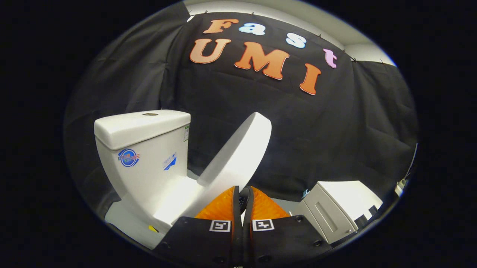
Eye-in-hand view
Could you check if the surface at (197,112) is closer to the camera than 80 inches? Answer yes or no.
Yes
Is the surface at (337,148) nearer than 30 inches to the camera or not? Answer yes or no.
No
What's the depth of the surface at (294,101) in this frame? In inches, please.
37.5 inches
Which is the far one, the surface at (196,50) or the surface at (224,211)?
The surface at (196,50)
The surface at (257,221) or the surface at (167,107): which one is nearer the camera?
The surface at (257,221)
